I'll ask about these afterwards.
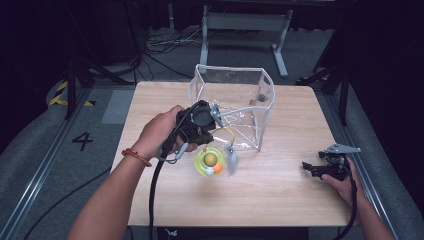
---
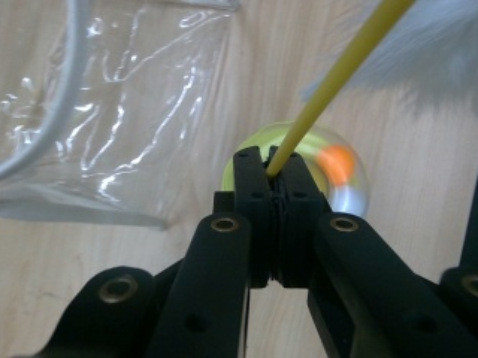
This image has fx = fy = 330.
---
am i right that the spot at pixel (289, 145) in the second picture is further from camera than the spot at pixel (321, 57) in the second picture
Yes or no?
No.
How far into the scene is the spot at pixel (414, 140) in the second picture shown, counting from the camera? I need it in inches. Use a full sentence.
Along the camera's viewing axis, the spot at pixel (414, 140) in the second picture shown is 12 inches out.
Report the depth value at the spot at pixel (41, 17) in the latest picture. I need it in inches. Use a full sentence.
In camera coordinates, the spot at pixel (41, 17) in the latest picture has a depth of 15 inches.
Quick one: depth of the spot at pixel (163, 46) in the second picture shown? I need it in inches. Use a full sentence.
The distance between the lens and the spot at pixel (163, 46) in the second picture shown is 14 inches.
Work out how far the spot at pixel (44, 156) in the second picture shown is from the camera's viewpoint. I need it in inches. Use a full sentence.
The spot at pixel (44, 156) in the second picture shown is at a depth of 14 inches.
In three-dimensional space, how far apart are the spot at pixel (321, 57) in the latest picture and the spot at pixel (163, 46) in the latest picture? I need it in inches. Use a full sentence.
The vector from the spot at pixel (321, 57) in the latest picture to the spot at pixel (163, 46) in the latest picture has a length of 7 inches.
